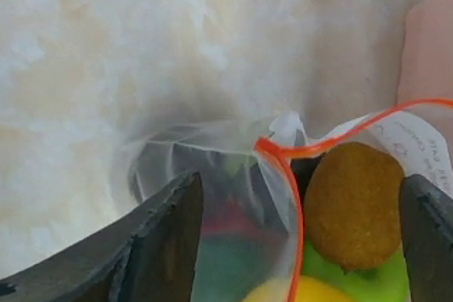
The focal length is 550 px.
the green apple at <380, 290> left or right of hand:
Right.
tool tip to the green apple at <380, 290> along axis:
4.3 centimetres.
